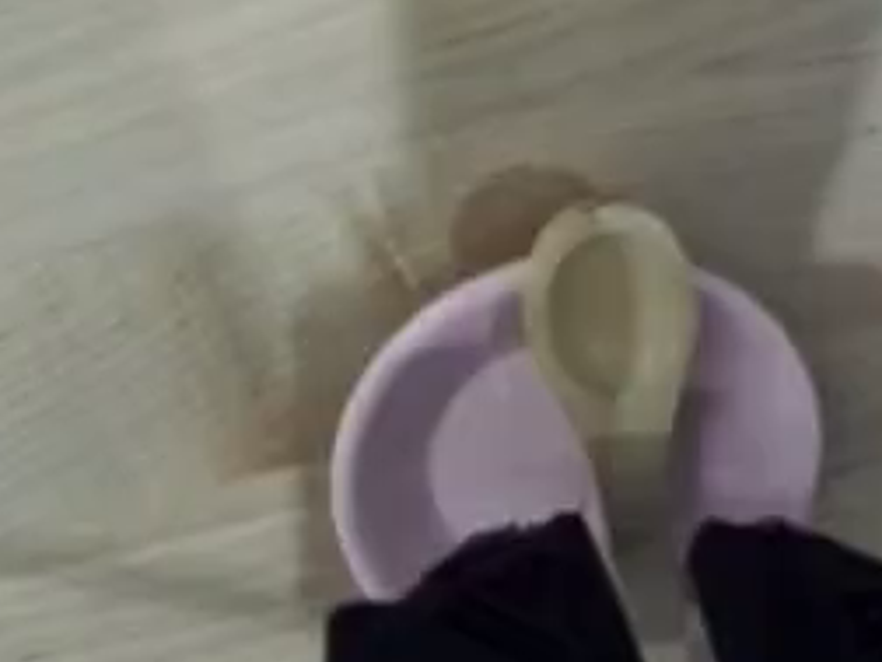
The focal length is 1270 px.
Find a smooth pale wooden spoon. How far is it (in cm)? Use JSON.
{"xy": [610, 288], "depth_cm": 20.0}
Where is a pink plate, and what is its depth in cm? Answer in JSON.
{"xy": [460, 460], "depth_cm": 20.9}
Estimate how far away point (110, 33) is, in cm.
17.9
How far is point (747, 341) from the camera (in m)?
0.196
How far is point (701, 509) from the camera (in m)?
0.221
